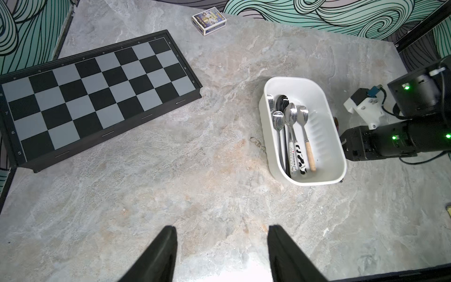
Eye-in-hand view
The arm's lateral step to align the jaws with the silver spoon at pixel (303, 110) is 0.216 m right.
The distance between the lens and the silver spoon at pixel (303, 110) is 0.423 m.
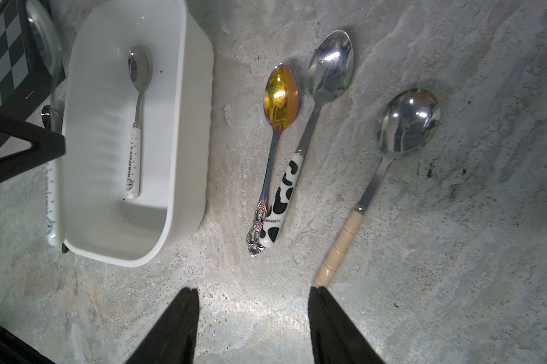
The arm's lateral step to align the jaws with the gold spoon at pixel (281, 100) is 0.029 m right.
The distance between the lens and the gold spoon at pixel (281, 100) is 0.204 m.
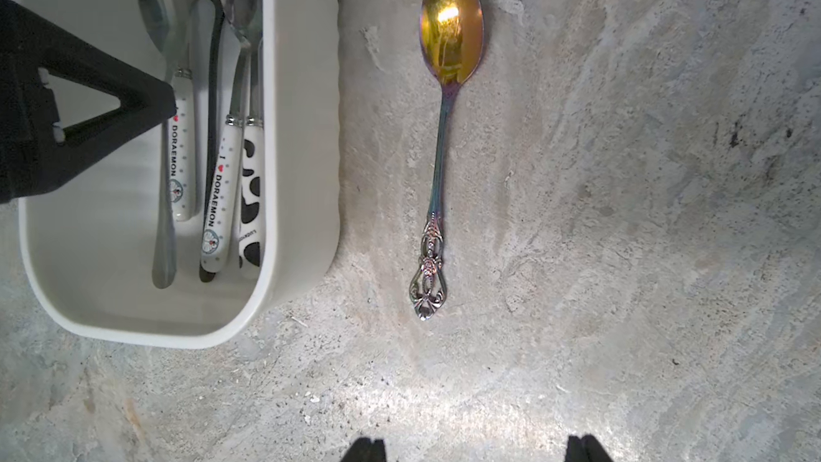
The arm's lateral step to align the jaws with the gold spoon is 0.007 m left.
The distance between the lens and the gold spoon is 0.192 m.
